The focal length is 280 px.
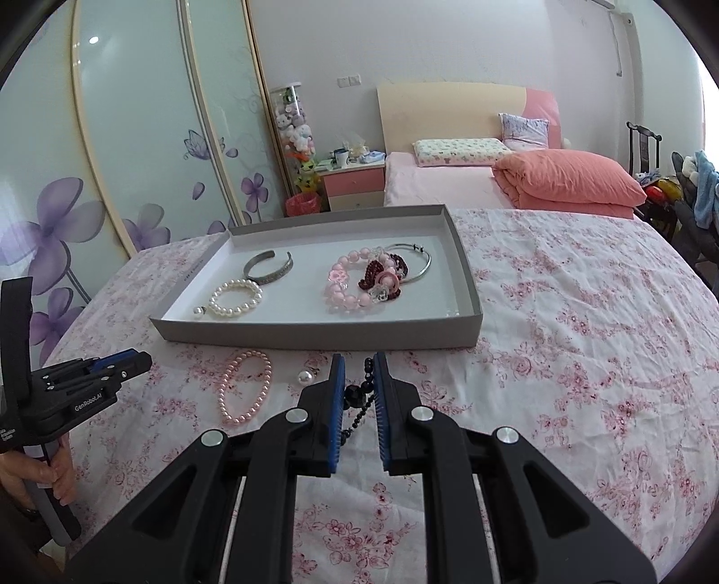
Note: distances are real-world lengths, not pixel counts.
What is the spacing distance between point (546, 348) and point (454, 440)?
0.172m

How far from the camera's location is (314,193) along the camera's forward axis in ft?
6.694

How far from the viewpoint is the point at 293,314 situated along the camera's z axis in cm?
26.4

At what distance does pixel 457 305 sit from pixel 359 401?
149 mm

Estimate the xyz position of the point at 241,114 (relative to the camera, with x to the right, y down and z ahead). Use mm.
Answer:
(-806, -1221, 1499)

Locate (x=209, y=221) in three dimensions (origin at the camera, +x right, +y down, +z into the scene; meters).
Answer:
(-0.821, -0.387, 1.333)

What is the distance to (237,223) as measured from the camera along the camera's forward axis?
158.9 cm

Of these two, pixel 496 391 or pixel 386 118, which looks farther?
pixel 386 118

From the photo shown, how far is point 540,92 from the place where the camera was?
4.588 ft

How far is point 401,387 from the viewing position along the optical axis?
92 mm

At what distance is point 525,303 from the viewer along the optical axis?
0.735 feet

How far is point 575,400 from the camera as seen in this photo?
140 millimetres

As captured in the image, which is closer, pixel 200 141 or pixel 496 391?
pixel 496 391

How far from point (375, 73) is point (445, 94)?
0.542 metres

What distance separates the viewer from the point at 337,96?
5.761 ft

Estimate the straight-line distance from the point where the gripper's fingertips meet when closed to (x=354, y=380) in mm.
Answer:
73

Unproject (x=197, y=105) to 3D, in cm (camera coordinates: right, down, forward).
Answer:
(-90.0, -103.3, 108.2)

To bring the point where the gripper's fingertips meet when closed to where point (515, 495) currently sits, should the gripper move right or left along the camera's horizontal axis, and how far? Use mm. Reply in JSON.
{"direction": "right", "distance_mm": 34}

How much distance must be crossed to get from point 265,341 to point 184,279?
6.84 inches

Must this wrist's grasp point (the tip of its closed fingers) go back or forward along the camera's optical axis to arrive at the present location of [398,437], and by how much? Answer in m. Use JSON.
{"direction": "back", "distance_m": 0.060}

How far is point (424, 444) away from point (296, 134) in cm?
216.9

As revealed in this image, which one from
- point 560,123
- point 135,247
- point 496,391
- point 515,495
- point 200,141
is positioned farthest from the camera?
point 560,123

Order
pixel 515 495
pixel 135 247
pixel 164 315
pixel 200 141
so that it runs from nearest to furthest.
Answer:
pixel 515 495, pixel 164 315, pixel 135 247, pixel 200 141

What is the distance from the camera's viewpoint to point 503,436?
0.061 metres

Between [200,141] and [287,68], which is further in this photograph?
[287,68]

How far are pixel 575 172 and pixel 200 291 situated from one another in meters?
1.287

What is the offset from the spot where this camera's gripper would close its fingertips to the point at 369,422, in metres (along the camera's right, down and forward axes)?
(0.006, 0.049, 0.039)
